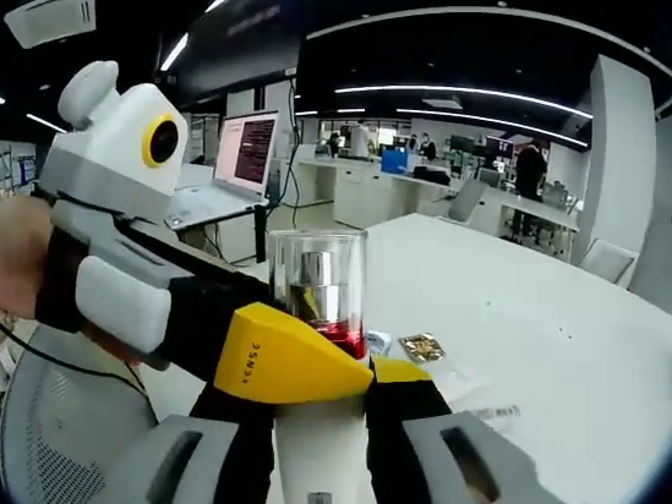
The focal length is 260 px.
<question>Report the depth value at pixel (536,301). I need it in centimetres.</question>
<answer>About 50.8 cm</answer>
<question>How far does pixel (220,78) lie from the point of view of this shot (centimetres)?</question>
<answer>About 53.5 cm</answer>
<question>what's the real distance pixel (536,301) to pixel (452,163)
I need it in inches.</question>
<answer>About 222.9 in</answer>
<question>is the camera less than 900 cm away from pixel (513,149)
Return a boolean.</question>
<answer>True</answer>
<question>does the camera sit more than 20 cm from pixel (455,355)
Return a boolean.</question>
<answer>True</answer>
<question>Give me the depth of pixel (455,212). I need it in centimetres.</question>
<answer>About 199.4 cm</answer>
